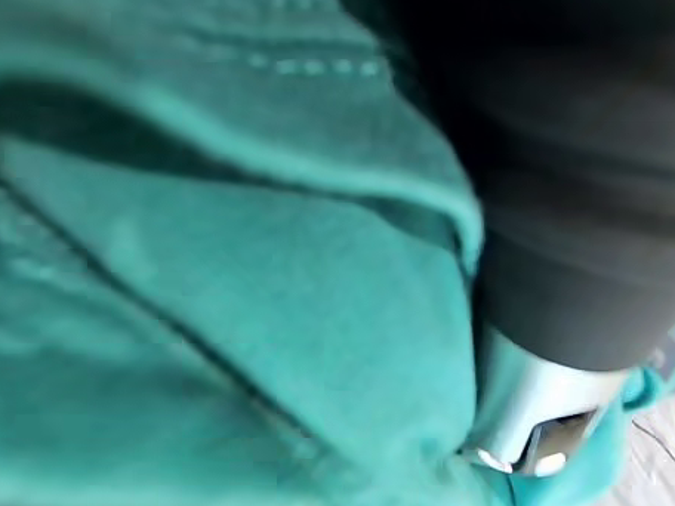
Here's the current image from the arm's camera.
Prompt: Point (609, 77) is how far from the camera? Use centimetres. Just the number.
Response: 7.0

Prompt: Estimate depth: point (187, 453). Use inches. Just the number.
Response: 3.0

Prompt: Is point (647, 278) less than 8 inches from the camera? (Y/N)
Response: Y.

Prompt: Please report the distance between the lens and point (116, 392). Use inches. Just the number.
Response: 2.9

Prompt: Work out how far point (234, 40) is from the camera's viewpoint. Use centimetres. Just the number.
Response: 7.8

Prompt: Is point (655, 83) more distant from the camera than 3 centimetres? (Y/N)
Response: Y.

